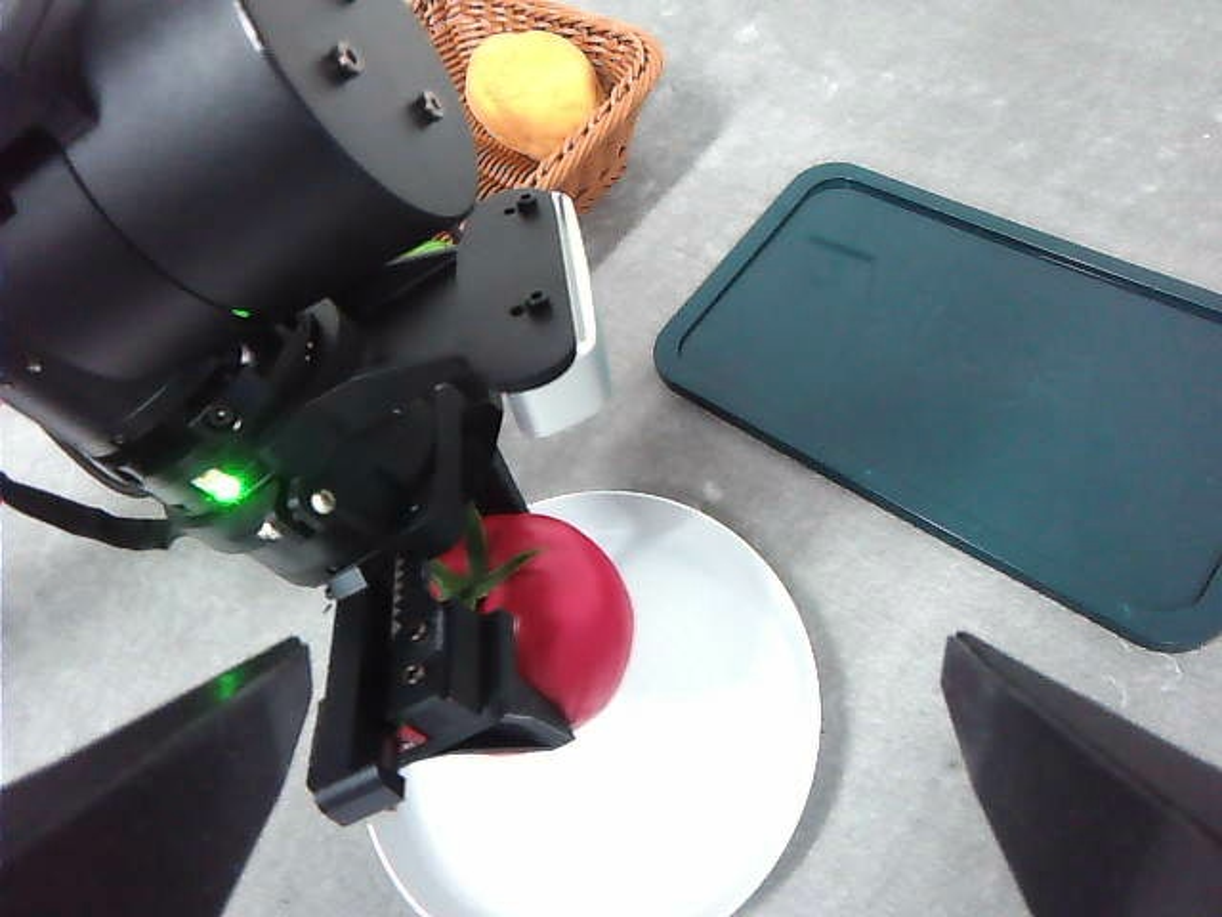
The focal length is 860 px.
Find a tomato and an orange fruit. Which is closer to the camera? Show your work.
Tomato: at (564, 612), depth ≈ 23.4 cm
Orange fruit: at (531, 90), depth ≈ 46.1 cm
Depths: 23.4 < 46.1
Answer: tomato
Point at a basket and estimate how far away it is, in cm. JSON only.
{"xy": [611, 98], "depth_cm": 44.8}
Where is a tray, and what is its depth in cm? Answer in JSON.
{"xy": [955, 383], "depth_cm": 38.9}
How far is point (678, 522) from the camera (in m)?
0.369
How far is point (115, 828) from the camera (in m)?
0.083
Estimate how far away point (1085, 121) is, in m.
0.453
